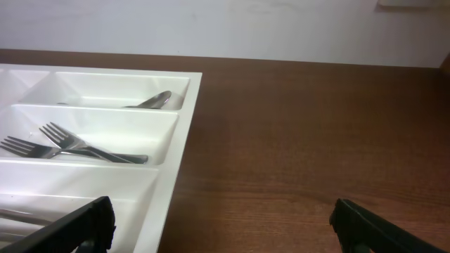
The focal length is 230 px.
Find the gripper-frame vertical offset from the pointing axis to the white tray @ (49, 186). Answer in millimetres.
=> Down: 99 mm.
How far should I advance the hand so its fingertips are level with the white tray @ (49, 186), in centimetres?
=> Around 13.3 cm.
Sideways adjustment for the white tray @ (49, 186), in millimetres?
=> Left: 199 mm.
